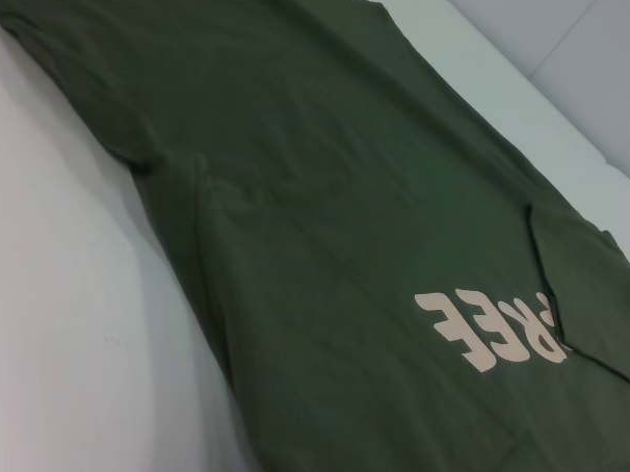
Tell me how far into the scene the spot at pixel 438,437 sits, measured from the camera.
Approximately 28 cm.
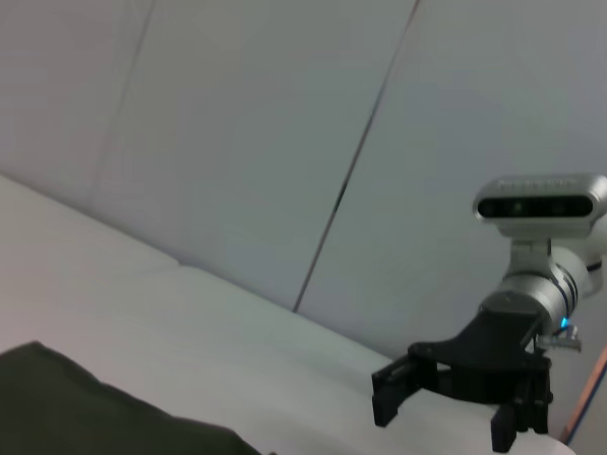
Tell me how far into the scene the spot at pixel 50,45 sits, measured from the camera.
Approximately 101 cm.
